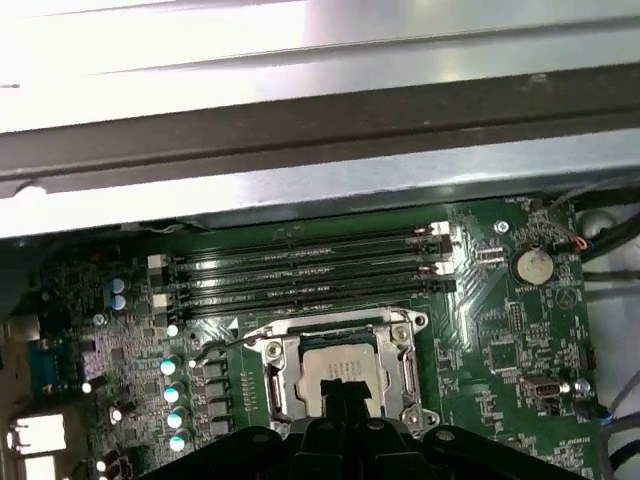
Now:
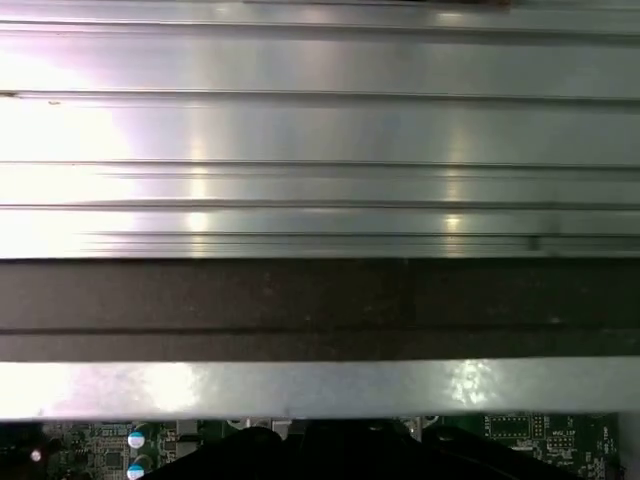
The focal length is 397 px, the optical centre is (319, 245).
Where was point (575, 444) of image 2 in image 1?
[551, 333]
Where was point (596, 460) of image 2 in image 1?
[570, 345]
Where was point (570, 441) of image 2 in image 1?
[546, 331]
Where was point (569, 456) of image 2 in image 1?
[546, 344]
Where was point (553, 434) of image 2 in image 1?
[531, 327]
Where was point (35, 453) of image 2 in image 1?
[85, 385]
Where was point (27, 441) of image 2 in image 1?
[77, 380]
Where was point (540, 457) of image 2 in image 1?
[521, 348]
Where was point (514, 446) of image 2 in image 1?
[497, 341]
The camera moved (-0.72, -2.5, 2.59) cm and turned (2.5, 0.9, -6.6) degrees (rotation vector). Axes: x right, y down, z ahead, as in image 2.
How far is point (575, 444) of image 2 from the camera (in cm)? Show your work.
Same point in image 1: (551, 333)
Lens distortion: small
Without the rotation = (551, 333) rotated by (-2.5, -0.9, 6.6) degrees = (533, 376)
Disparity in y = 376 - 444 = -68 px
Pixels from centre = 376 - 245 = 131 px
Depth = (focal length × move down - pixels from centre × move ahead) / disparity = (397 × (-2.5) - 131 × 2.59) / (-68) = (-992.5 - 339.29) / (-68) = -1331.79 / (-68) = 19.6 cm
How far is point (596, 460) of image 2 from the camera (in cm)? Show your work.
Same point in image 1: (570, 345)
Lens distortion: small
Without the rotation = (570, 345) rotated by (-2.5, -0.9, 6.6) degrees = (551, 391)
Disparity in y = 391 - 460 = -69 px
Pixels from centre = 391 - 245 = 146 px
Depth = (focal length × move down - pixels from centre × move ahead) / disparity = (397 × (-2.5) - 146 × 2.59) / (-69) = (-992.5 - 378.14) / (-69) = -1370.64 / (-69) = 19.9 cm
